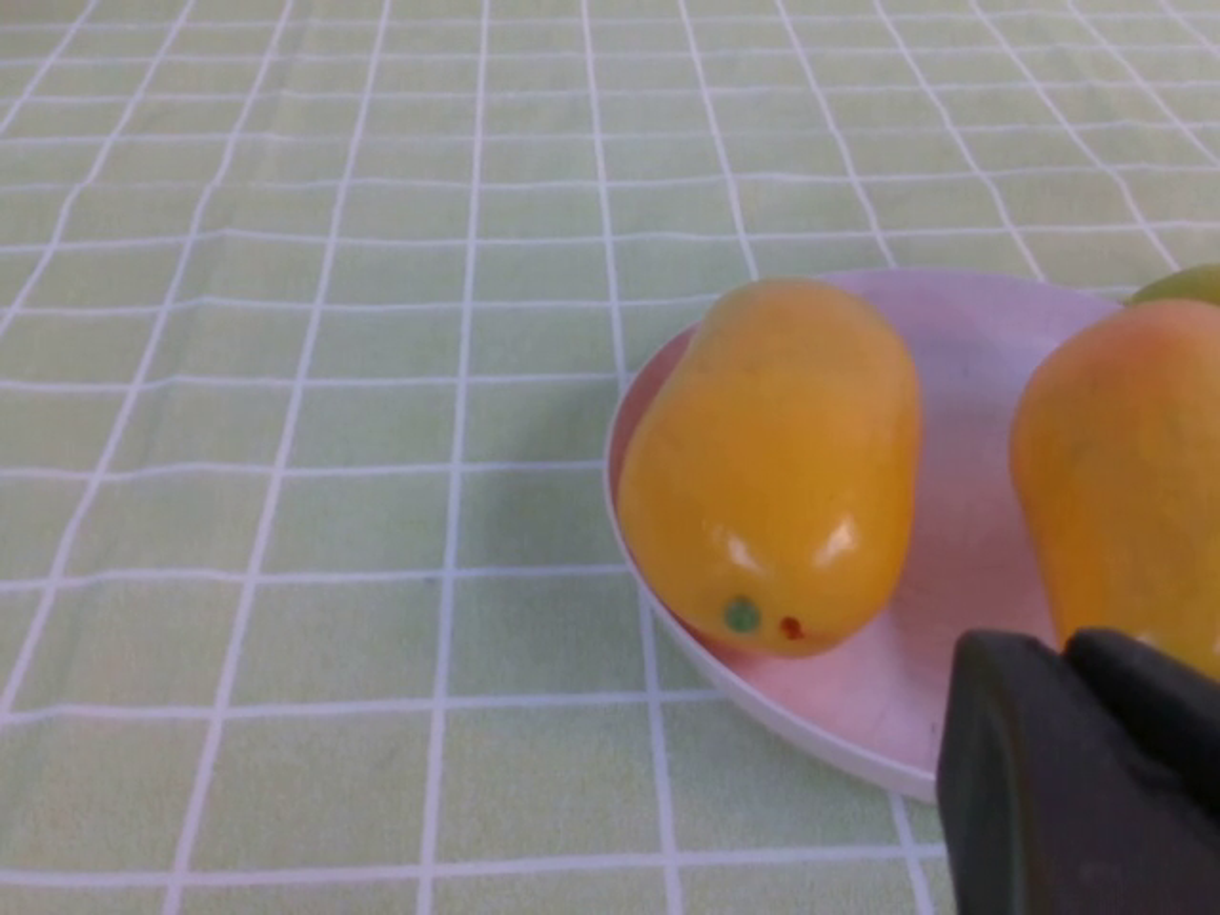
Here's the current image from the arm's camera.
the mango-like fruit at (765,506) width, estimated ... 62mm
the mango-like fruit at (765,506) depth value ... 225mm
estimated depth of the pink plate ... 255mm
